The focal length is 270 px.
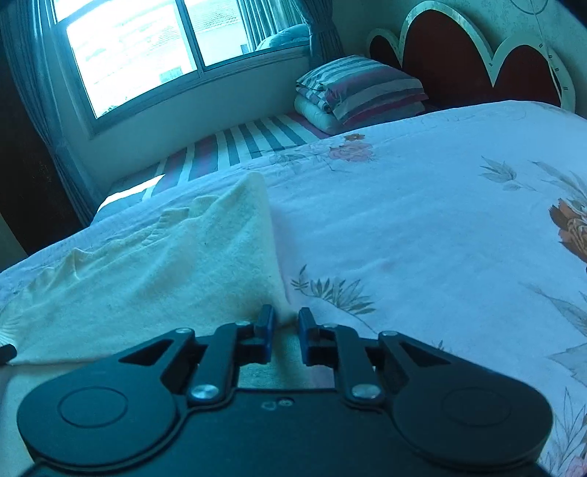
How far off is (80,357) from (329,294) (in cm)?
18.8

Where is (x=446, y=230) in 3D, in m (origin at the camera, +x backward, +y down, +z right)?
(-0.190, -0.016, 0.125)

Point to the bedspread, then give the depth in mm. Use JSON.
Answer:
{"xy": [422, 220], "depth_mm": 205}

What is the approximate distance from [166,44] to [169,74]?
23.1 centimetres

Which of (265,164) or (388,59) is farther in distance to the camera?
(388,59)

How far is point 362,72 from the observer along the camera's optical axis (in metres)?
1.06

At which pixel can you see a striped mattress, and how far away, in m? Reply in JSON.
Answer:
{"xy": [239, 143], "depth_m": 1.410}

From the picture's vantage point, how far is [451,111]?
379 mm

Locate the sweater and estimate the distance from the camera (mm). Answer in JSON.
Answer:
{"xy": [176, 264], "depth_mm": 190}

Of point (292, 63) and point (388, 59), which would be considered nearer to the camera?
point (388, 59)

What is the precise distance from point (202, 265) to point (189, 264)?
0.043 feet

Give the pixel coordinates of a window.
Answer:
[139,55]

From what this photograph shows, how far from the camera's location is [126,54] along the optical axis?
4.105 feet

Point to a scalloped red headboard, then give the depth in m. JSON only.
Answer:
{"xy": [459, 55], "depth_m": 0.834}

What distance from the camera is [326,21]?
1.30 meters

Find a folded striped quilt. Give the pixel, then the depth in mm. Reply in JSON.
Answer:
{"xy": [360, 92], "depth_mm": 1048}

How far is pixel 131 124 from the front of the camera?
4.815 ft

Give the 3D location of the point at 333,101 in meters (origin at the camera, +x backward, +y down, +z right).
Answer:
(-1.103, -0.682, 0.211)

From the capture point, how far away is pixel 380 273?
0.18 metres

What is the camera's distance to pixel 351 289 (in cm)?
17.5

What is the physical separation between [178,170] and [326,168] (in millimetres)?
1266

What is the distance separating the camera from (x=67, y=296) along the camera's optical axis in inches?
9.07

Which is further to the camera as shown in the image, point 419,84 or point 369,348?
point 419,84
